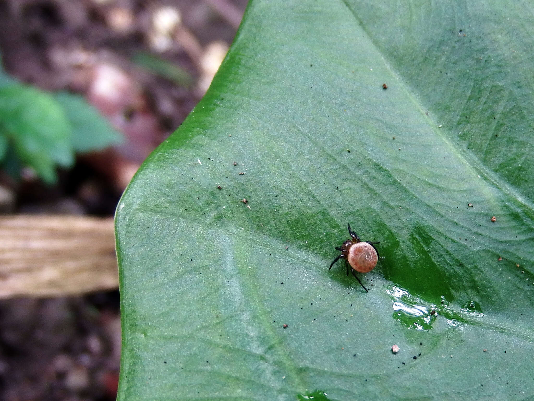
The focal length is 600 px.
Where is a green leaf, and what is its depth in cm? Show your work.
Pixel: (87, 124)
Edges: (59, 92), (107, 147)
Apparent size = √((107 - 59)² + (147 - 92)²) = 73 px
Actual size ≈ 1.6 cm
Distance from the camera = focal length · actual size / apparent size = 600 · 1.6 / 73 = 13.2 cm
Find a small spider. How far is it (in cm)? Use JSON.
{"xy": [358, 255], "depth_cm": 7.6}
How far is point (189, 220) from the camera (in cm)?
7.6
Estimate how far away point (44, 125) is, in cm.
11.4
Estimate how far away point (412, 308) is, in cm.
7.9
